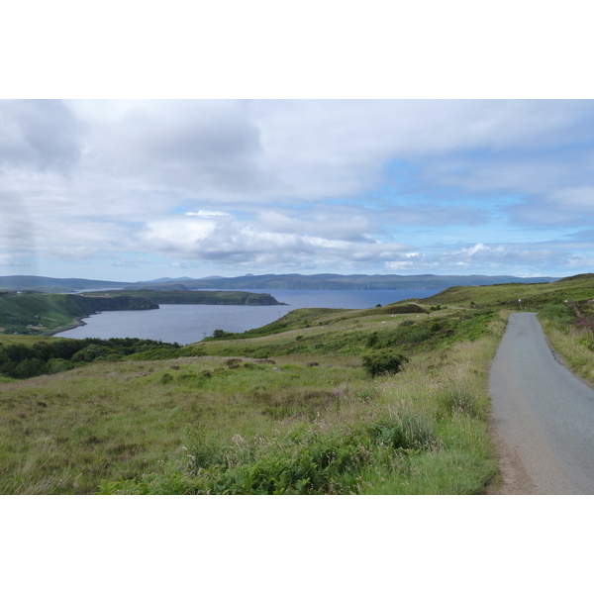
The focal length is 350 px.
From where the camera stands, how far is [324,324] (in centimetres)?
6819

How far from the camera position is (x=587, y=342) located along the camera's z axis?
61.0 feet

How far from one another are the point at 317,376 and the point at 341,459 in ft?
47.8

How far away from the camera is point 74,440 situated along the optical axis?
1023cm

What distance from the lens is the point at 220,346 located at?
55.9 m

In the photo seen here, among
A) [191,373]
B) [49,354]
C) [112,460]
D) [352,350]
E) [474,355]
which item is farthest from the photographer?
[49,354]

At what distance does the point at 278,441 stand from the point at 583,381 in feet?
39.1

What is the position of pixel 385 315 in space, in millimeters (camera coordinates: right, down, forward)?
(15834, 3273, 62656)

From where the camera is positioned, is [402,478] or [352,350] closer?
[402,478]

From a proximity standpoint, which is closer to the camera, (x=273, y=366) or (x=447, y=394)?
(x=447, y=394)

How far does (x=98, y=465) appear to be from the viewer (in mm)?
8148

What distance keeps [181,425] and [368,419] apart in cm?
717

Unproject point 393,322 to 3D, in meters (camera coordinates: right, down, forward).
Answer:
(13.56, 3.55, 49.25)

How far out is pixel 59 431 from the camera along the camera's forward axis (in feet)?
36.6

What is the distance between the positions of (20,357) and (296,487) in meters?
69.5

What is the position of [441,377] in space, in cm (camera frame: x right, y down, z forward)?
(477, 267, 1160)

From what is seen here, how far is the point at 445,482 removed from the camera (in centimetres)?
451

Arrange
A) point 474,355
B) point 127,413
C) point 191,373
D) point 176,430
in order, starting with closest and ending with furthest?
1. point 176,430
2. point 127,413
3. point 474,355
4. point 191,373

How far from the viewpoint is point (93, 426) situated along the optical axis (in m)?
12.0

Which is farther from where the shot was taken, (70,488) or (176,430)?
(176,430)

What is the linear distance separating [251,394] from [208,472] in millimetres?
10710

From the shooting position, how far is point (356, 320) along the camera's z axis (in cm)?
6075

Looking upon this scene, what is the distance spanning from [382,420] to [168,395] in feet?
42.7
